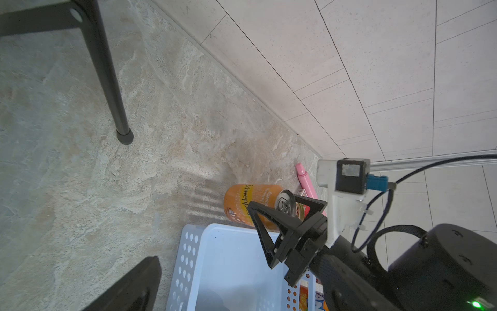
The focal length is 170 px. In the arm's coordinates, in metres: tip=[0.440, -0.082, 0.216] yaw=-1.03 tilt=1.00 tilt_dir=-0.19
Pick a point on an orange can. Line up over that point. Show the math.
Orange can: pixel (268, 195)
Where the gripper would land: (134, 227)
Error right in the image: about 0.134 m
Error up in the image: about 0.039 m
Image right, in the arm's axes = (cos(yaw), sin(yaw)) = (cos(-1.03), sin(-1.03)) = (0.515, -0.857)
Image up, in the arm's axes = (-sin(yaw), cos(yaw)) = (0.857, 0.515)
Move = error right * image right + error up * image up = 0.134 * (0.515, -0.857) + 0.039 * (0.857, 0.515) = (0.102, -0.095) m
Goal = tip + move = (0.440, -0.082) + (0.102, -0.095) = (0.542, -0.177) m
Distance to move = sqrt(0.102^2 + (-0.095)^2) = 0.139 m
Already lined up (within 0.02 m)? 0.139 >= 0.02, so no
